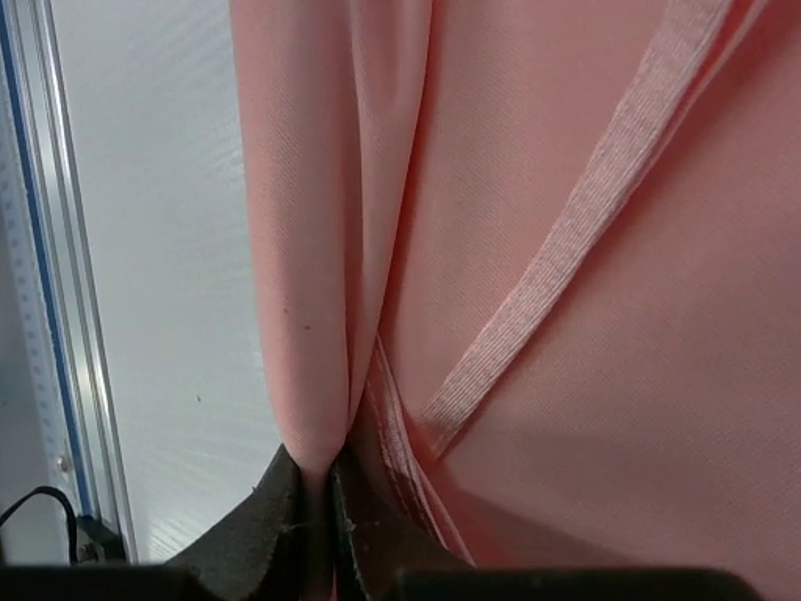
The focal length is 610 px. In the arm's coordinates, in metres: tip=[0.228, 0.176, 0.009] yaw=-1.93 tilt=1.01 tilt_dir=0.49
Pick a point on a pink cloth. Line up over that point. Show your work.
Pink cloth: pixel (540, 218)
Spot straight below the gripper: (340, 453)
Error right in the picture ≈ 0.051 m
Error up in the picture ≈ 0.058 m
Picture right, in the arm's axes = (cos(yaw), sin(yaw)) = (cos(-1.93), sin(-1.93)) = (-0.352, -0.936)
Picture up, in the arm's axes = (-sin(yaw), cos(yaw)) = (0.936, -0.352)
Move = error right · picture right + error up · picture up = 0.051 · (-0.352, -0.936) + 0.058 · (0.936, -0.352) = (0.036, -0.068) m
Goal = tip + move = (0.228, 0.176) + (0.036, -0.068) = (0.264, 0.108) m
Distance to move = √(0.036² + (-0.068)²) = 0.077 m
Lined up before moving (within 0.02 m)? 0.077 ≥ 0.02, so no
